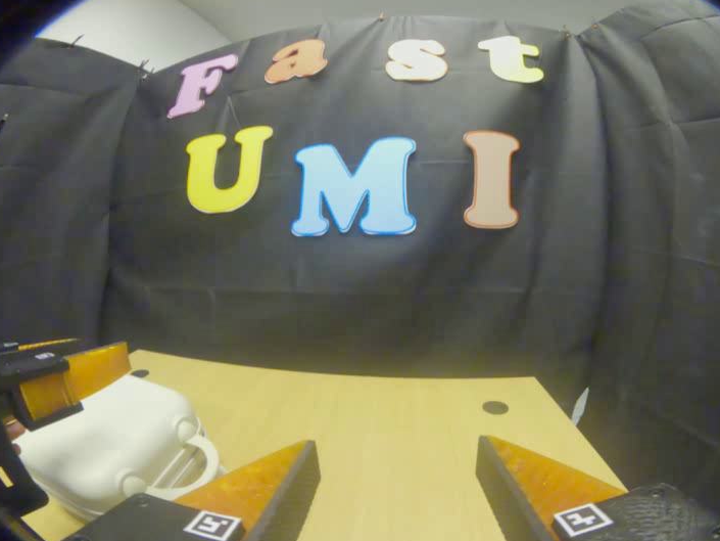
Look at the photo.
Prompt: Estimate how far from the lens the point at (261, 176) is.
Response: The depth is 83.6 centimeters.

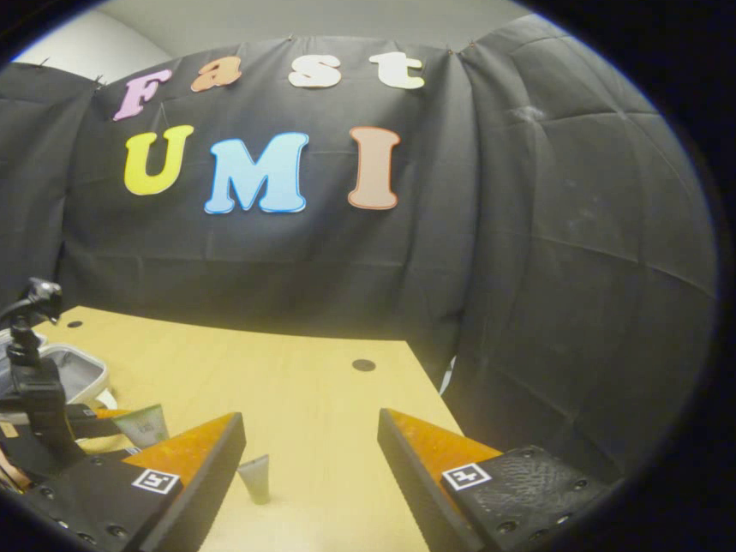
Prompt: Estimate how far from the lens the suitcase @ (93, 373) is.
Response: The depth is 28.7 centimeters.

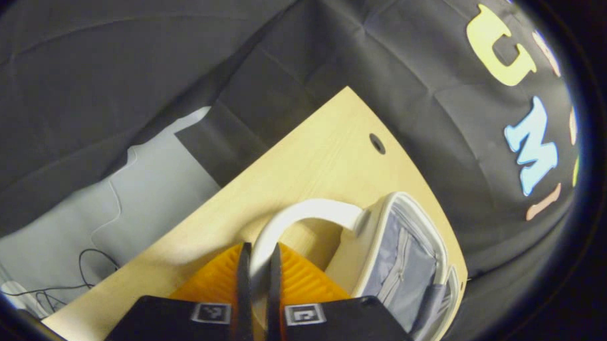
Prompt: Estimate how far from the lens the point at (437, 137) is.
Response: The depth is 70.0 centimeters.

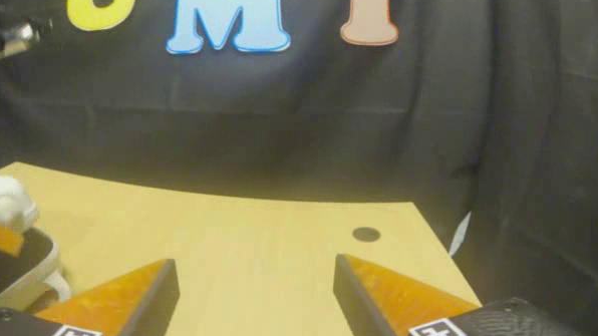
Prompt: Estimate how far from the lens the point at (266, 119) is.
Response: The depth is 76.4 centimeters.

